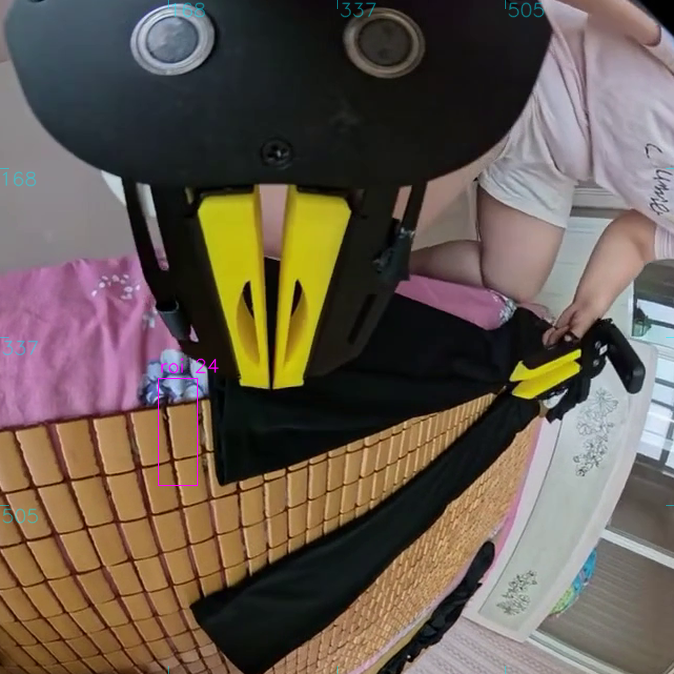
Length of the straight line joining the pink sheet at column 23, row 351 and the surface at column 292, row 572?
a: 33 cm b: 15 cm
a
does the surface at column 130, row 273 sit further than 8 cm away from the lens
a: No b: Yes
b
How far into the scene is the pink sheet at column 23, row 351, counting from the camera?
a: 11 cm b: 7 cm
a
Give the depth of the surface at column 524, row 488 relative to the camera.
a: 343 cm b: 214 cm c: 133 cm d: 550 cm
c
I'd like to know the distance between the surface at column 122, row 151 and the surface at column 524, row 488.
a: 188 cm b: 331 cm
a
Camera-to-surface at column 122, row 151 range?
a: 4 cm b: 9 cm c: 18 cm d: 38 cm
a
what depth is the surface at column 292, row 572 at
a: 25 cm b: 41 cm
a
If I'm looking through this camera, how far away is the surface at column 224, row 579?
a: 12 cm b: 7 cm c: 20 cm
c
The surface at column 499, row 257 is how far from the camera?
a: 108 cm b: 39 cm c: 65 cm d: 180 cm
c
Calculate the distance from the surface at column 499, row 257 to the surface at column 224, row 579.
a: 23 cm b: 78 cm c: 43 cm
b
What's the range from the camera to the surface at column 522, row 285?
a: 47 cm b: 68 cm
b
